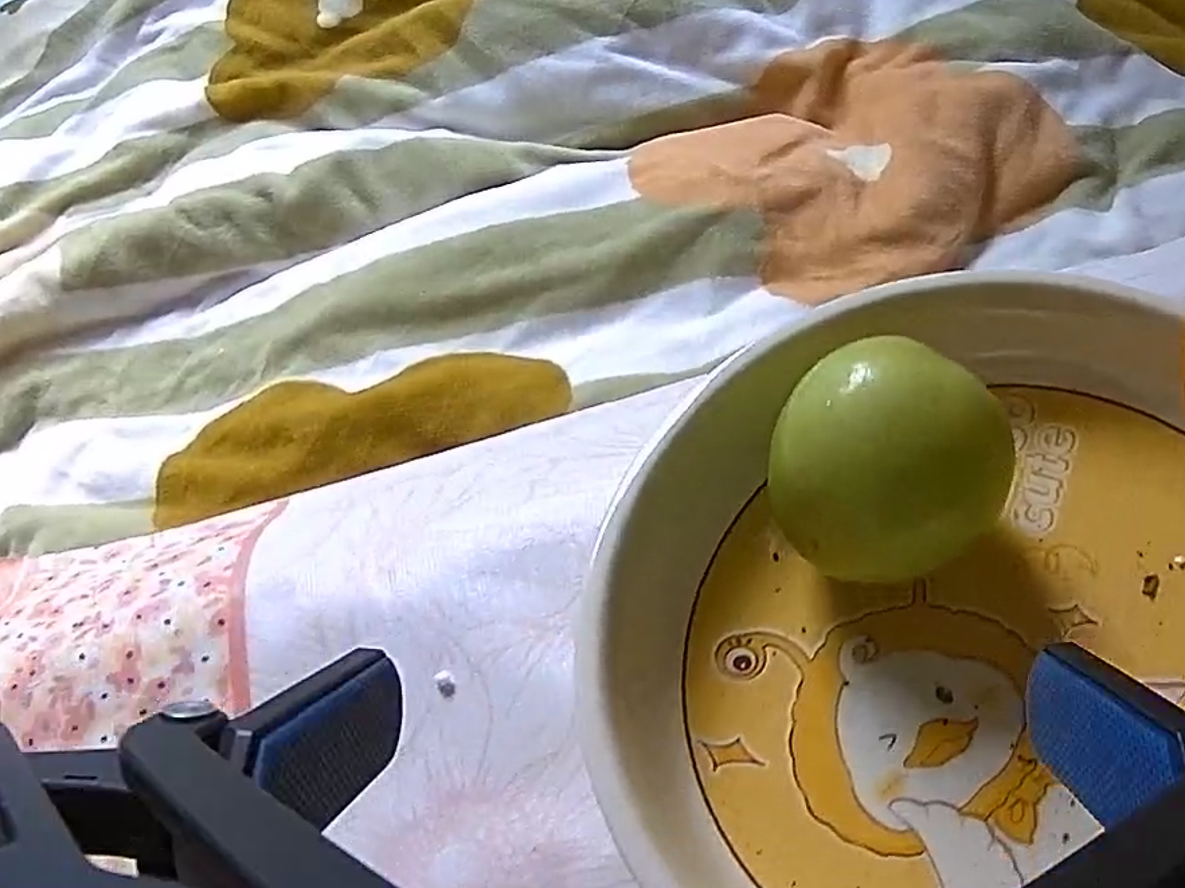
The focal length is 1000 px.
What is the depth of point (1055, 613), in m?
0.23
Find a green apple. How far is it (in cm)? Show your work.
Pixel: (888, 470)
Edge pixels: (789, 541), (981, 381)
Span in pixels = sqrt((981 - 789)**2 + (541 - 381)**2) = 250 px
True span ~ 5.6 cm
Depth = focal length * true span / span in pixels = 1000 * 5.6 / 250 = 22.4 cm
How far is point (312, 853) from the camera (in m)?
0.07
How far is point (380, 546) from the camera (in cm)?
27.4
